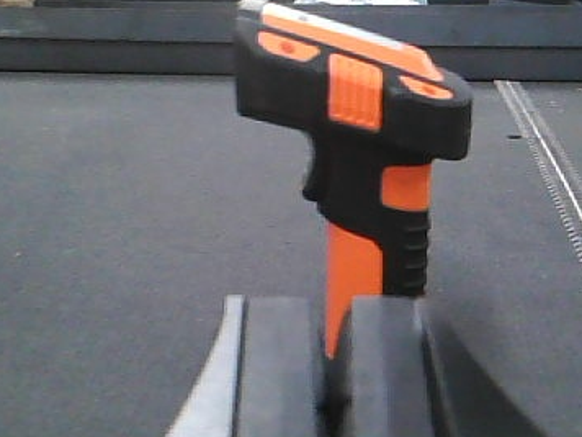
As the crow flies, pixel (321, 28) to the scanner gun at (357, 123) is 0.041 m.
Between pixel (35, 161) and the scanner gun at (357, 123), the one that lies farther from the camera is pixel (35, 161).
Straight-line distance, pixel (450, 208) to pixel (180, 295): 0.215 m.
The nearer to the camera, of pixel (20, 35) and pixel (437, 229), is pixel (437, 229).
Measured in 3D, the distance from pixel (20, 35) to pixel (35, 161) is 0.331 m.
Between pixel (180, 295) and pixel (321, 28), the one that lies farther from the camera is pixel (180, 295).
